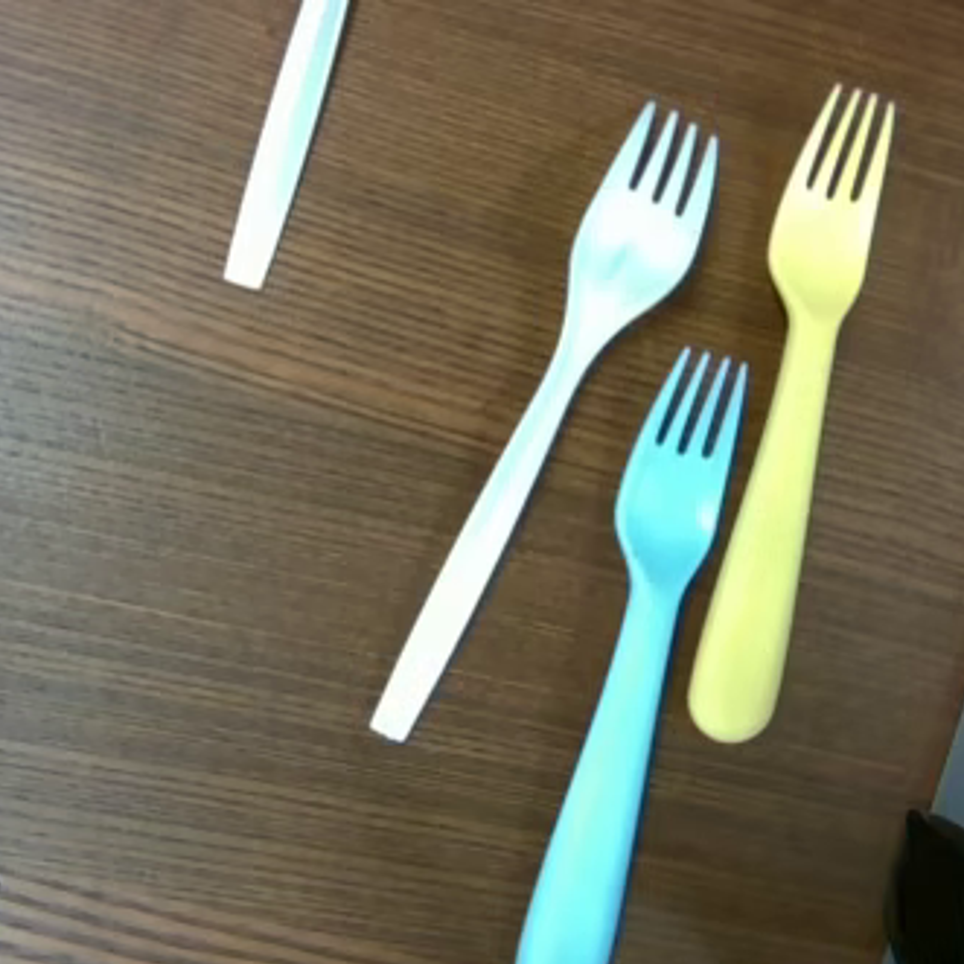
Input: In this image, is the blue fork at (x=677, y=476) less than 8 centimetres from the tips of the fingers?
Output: No.
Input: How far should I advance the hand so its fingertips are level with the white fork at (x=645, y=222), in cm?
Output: 15.7
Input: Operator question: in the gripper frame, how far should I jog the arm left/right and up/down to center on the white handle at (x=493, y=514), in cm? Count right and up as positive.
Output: +1.3, -2.5
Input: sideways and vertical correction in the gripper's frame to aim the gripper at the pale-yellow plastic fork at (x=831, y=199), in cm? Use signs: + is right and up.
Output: +9.8, +4.2
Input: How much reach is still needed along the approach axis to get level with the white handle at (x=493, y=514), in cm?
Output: 13.4
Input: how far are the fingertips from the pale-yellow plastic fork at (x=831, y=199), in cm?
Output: 20.6
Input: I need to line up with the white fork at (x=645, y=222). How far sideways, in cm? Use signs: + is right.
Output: +4.8
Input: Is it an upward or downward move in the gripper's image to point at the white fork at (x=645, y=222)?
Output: up
